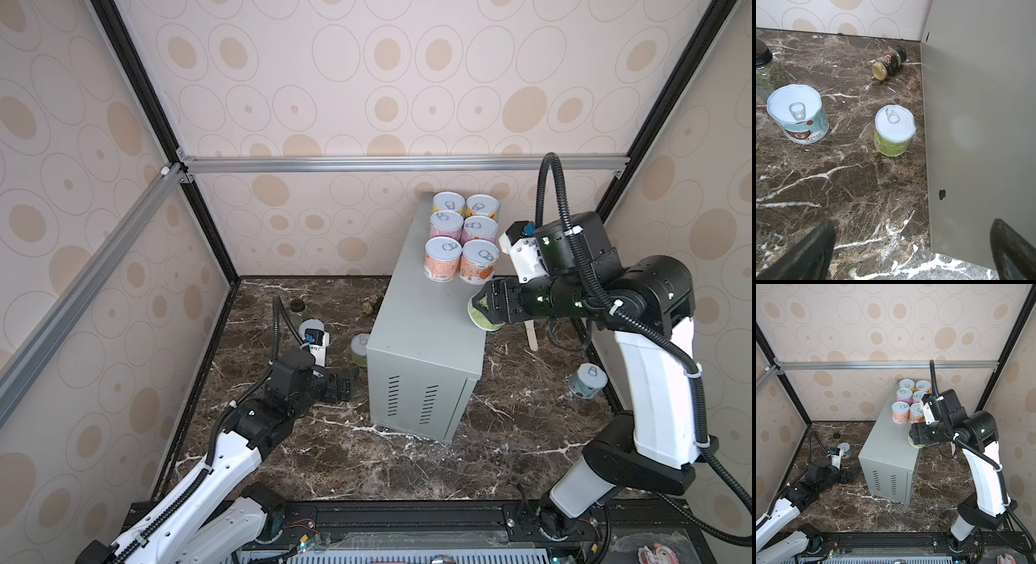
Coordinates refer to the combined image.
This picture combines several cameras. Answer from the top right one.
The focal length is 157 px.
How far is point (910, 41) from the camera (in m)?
0.516
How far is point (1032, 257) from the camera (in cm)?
6.5
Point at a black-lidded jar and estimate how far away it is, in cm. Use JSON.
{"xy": [758, 65], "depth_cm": 22.8}
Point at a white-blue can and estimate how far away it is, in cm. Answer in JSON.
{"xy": [798, 113], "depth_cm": 24.6}
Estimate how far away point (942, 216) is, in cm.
23.6
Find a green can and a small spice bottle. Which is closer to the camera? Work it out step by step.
Green can: at (894, 131), depth ≈ 27.6 cm
Small spice bottle: at (890, 62), depth ≈ 39.0 cm
Comparison: 27.6 < 39.0
Closer to the camera: green can
